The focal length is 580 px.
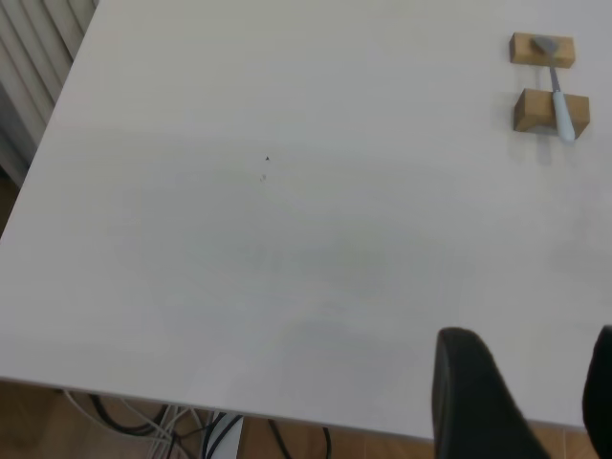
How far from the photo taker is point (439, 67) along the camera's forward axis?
605mm

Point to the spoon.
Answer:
(564, 110)

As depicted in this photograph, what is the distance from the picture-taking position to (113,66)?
606 millimetres

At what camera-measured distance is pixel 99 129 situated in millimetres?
570

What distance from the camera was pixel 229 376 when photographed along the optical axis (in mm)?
462

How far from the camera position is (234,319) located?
0.482 m

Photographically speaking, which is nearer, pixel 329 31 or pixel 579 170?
pixel 579 170

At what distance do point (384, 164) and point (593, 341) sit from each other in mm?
231

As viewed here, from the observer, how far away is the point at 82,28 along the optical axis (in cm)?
73.8

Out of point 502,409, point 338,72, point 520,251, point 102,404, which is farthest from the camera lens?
point 102,404

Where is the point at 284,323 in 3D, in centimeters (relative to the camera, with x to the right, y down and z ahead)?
(-2.3, 7.2, 48.0)

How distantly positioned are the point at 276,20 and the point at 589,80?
0.328 m

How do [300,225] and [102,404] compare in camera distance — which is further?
[102,404]

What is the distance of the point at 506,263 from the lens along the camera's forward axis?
0.504 metres

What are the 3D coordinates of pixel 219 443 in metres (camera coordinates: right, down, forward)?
(-0.201, 0.448, 1.275)

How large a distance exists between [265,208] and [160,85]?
18.1 cm

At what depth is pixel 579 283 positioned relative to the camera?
1.626ft

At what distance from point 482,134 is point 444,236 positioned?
4.75 inches
